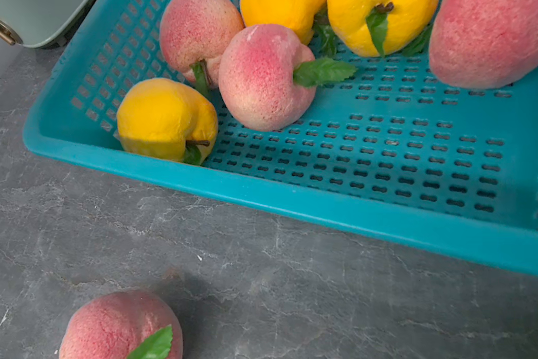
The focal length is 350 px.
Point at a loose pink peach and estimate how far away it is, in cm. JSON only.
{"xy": [120, 354], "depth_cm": 19.5}
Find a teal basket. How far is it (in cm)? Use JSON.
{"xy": [346, 215], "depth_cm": 13.3}
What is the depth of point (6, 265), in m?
0.360
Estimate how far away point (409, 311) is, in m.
0.205
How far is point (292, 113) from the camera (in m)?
0.257
